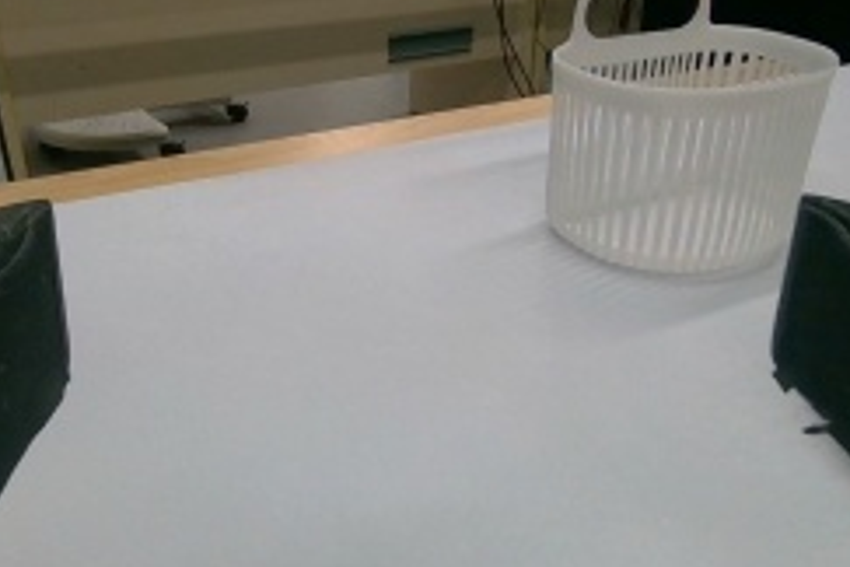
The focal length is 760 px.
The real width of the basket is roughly 122 mm.
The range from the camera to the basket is 313 mm.
